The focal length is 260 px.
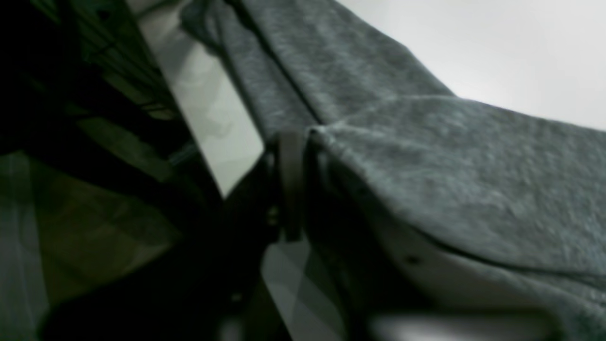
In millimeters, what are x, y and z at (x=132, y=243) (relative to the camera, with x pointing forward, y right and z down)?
(1023, -680, 288)

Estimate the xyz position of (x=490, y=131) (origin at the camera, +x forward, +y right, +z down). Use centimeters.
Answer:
(16.3, 11.7, -2.5)

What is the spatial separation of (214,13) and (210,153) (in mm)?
126

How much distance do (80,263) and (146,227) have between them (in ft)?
0.987

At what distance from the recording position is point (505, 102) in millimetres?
175

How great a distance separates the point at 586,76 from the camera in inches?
6.80

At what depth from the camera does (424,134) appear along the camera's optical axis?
6.53 inches

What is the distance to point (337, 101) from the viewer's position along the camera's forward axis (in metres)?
0.182

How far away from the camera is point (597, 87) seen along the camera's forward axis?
170 millimetres

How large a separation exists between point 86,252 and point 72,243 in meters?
0.086

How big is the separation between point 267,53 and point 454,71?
14.3cm

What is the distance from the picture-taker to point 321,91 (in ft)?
0.610

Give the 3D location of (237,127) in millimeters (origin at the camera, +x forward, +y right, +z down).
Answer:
(199, -51, -33)

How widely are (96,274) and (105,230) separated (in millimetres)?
171

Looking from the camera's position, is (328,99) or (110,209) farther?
(110,209)

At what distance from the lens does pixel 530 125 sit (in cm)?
16.5

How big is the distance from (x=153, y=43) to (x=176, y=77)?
5.1 cm

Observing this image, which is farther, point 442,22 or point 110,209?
point 110,209

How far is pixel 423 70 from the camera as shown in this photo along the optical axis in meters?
0.188

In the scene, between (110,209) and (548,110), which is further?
(110,209)

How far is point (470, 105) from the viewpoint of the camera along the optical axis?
16.5cm
